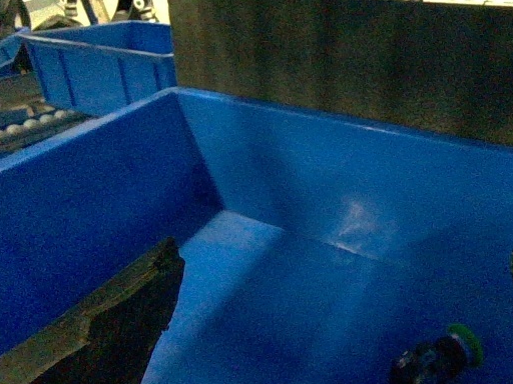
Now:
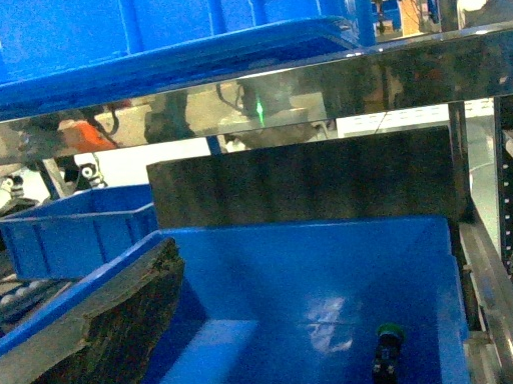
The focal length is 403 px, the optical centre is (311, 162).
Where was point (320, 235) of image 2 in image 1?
[390, 147]
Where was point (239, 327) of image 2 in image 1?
[259, 231]
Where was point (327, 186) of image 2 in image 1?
[421, 77]
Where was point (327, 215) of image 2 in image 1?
[408, 121]
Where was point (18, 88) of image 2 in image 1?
out of view
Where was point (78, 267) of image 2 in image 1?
[103, 106]
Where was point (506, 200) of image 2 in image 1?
out of view
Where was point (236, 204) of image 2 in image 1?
[281, 75]
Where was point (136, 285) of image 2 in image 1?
on the gripper
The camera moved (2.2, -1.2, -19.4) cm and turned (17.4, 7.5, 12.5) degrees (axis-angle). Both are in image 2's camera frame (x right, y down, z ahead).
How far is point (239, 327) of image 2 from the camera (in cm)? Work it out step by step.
Same point in image 1: (259, 231)
Lens distortion: small
Without the rotation = (259, 231) rotated by (-17.4, -7.5, -12.5) degrees = (228, 389)
Shift in y = 389 - 327 = 62 px
Pixels from centre = 389 - 162 = 227 px
Depth = (focal length * move down - pixels from centre * move ahead) / shift = (403 * (-1.2) - 227 * (-19.4)) / 62 = (-483.6 - (-4403.8)) / 62 = 3920.2 / 62 = 63.2 cm
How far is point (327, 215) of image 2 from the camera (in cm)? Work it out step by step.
Same point in image 1: (408, 121)
Lens distortion: small
Without the rotation = (408, 121) rotated by (-17.4, -7.5, -12.5) degrees = (357, 229)
Shift in x = 357 - 327 = 30 px
Pixels from centre = 357 - 311 = 46 px
Depth = (focal length * move right - pixels from centre * move ahead) / shift = (403 * 2.2 - 46 * (-19.4)) / 30 = (886.6 - (-892.4)) / 30 = 1779 / 30 = 59.3 cm
